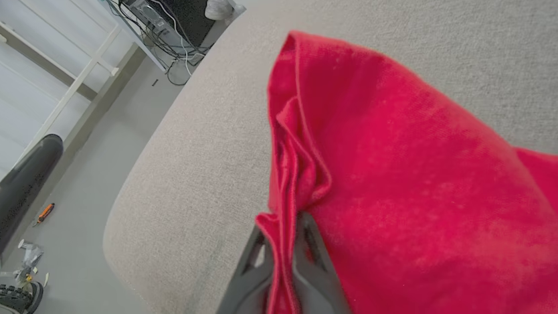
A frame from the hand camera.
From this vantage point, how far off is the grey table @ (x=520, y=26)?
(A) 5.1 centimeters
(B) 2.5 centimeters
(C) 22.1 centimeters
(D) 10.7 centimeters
C
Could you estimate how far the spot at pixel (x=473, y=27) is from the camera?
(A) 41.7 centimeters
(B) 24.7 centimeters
B
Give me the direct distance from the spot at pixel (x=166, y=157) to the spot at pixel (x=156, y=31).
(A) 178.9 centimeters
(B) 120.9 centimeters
B
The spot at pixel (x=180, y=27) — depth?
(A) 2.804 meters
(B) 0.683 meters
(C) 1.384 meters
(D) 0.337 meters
C
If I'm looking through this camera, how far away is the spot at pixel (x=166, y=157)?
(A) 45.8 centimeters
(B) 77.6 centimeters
A
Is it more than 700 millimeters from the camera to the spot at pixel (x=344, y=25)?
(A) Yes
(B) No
B
